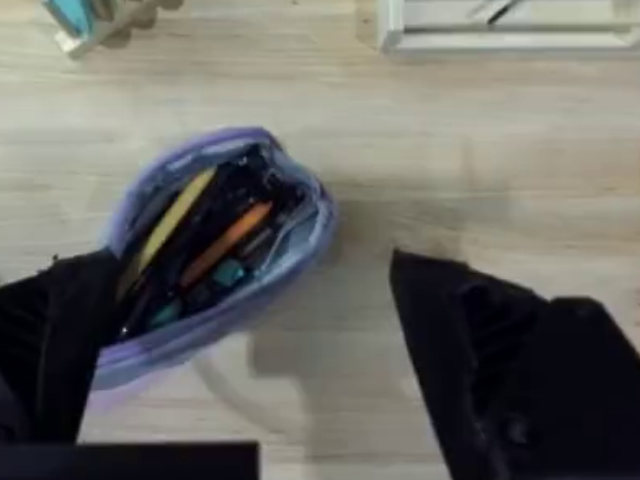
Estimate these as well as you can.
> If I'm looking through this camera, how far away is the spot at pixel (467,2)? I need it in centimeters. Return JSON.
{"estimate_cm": 42.9}
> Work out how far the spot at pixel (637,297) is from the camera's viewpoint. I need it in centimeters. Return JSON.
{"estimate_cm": 44.3}
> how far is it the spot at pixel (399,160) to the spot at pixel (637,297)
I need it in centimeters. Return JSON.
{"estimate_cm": 18.9}
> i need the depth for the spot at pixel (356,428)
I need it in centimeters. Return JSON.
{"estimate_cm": 42.1}
